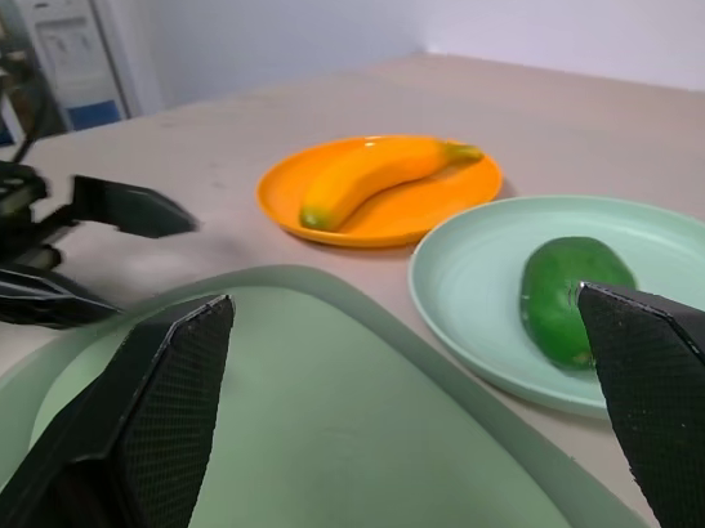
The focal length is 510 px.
Input: between the point at x=621, y=376 and the point at x=169, y=228 which is further from camera
Reply in plain English.
Output: Of the two, the point at x=621, y=376 and the point at x=169, y=228, the farther is the point at x=169, y=228.
Input: How far is it from the point at x=224, y=170 over to the point at x=442, y=258? Reply in plain English.
Output: The distance separating the point at x=224, y=170 and the point at x=442, y=258 is roughly 28.4 cm.
Input: Let me know the depth of the point at x=442, y=258. Reply in plain English.
Output: The camera is separated from the point at x=442, y=258 by 31.0 cm.
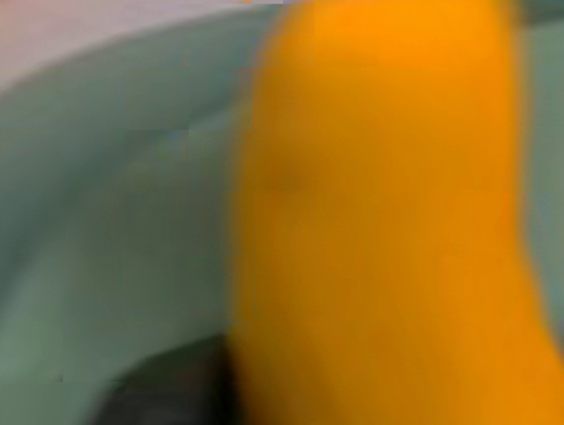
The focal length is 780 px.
Input: between the point at x=419, y=63 and the point at x=71, y=307 which is further from camera
Reply in plain English.
Output: Of the two, the point at x=419, y=63 and the point at x=71, y=307, the farther is the point at x=71, y=307.
Input: How far is it from the point at x=504, y=140 over to the point at x=507, y=258? Reply in plain English.
Output: The distance separating the point at x=504, y=140 and the point at x=507, y=258 is roughly 1.5 cm.
Input: Let me know the depth of the point at x=89, y=244. Reply in plain English.
Output: The camera is separated from the point at x=89, y=244 by 11.5 cm.
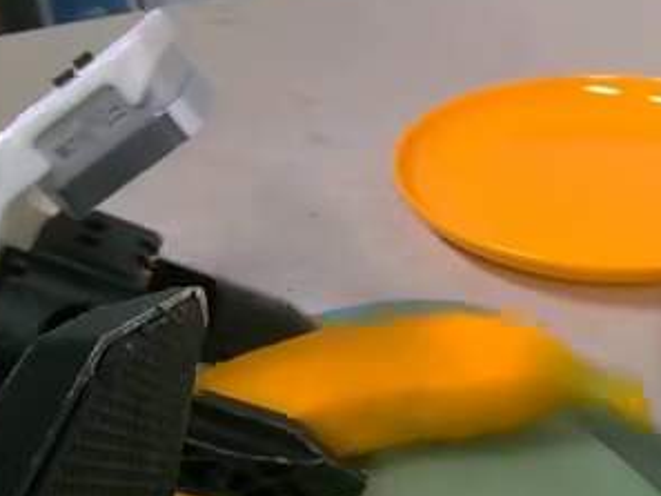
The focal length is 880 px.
Input: between the point at x=27, y=450 and the point at x=659, y=305 which is further from camera
Reply in plain English.
Output: Of the two, the point at x=27, y=450 and the point at x=659, y=305, the farther is the point at x=659, y=305.
Input: How far is it from the point at x=299, y=187 over to the point at x=116, y=372? Reply in plain English.
Output: The distance separating the point at x=299, y=187 and the point at x=116, y=372 is roughly 35.9 cm.
Input: Let me know the depth of the point at x=546, y=448. Reply in plain English.
Output: The camera is separated from the point at x=546, y=448 by 26.3 cm.
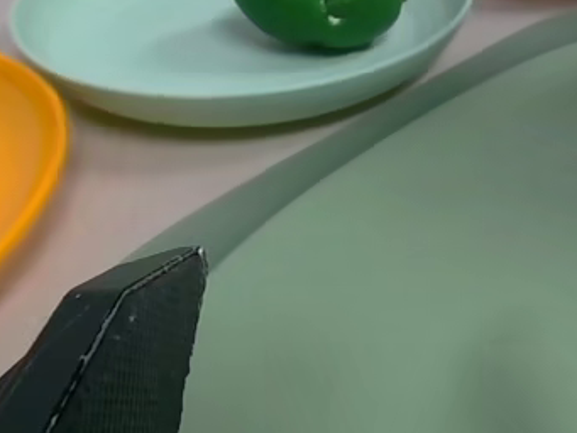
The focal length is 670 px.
Input: between the point at x=498, y=154 and the point at x=202, y=269 which is further from camera
Reply in plain English.
Output: Of the two, the point at x=498, y=154 and the point at x=202, y=269, the farther is the point at x=498, y=154.
Input: How far is it from the point at x=530, y=308 over to the point at x=114, y=156? Reply in plain English.
Output: The distance separating the point at x=530, y=308 and the point at x=114, y=156 is roughly 15.0 cm.
Input: Let me know the depth of the point at x=528, y=411. Reply in plain English.
Output: The camera is separated from the point at x=528, y=411 by 13.4 cm.
